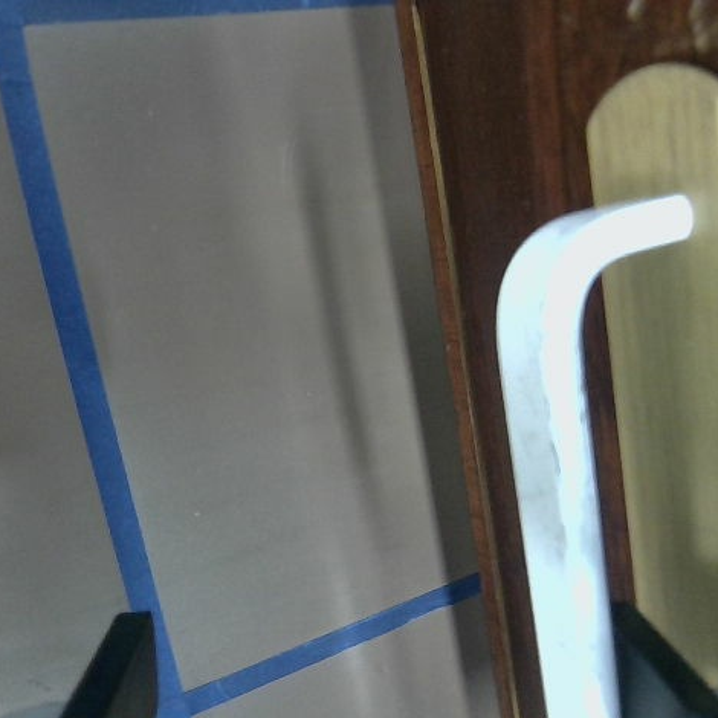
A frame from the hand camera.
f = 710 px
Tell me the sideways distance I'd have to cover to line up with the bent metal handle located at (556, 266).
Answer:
1.2 in right
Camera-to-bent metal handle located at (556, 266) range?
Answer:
roughly 4.9 in
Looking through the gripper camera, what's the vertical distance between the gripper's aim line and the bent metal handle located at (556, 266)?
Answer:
3.1 in up
